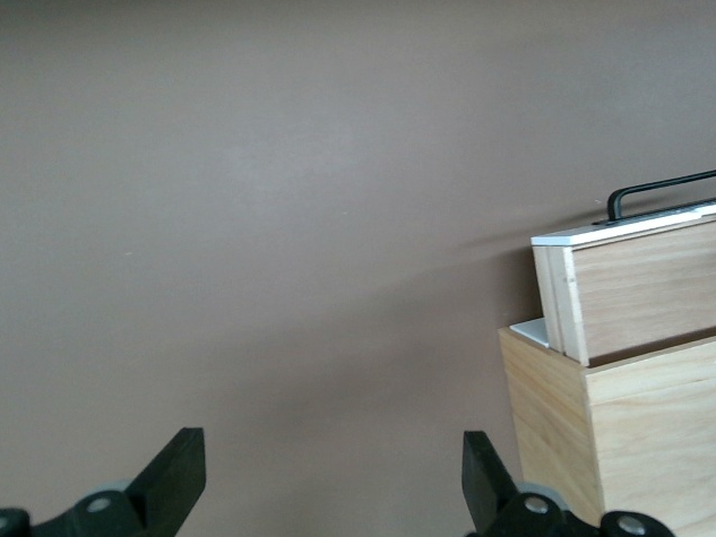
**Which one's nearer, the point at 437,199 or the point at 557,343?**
The point at 557,343, I think.

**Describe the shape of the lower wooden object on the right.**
It is boxy, with flat sides and straight edges.

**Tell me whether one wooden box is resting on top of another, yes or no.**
Yes, it is.

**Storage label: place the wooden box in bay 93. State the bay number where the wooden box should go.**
Bay 93.

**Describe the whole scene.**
Two light wooden boxes are stacked on the right, and the upper one has a white top with a black handle. Behind them is a plain greyish-brown wall with a soft shadow. The two black fingers of a gripper reach in from the bottom edge.

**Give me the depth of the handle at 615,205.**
Close to 18.1in.

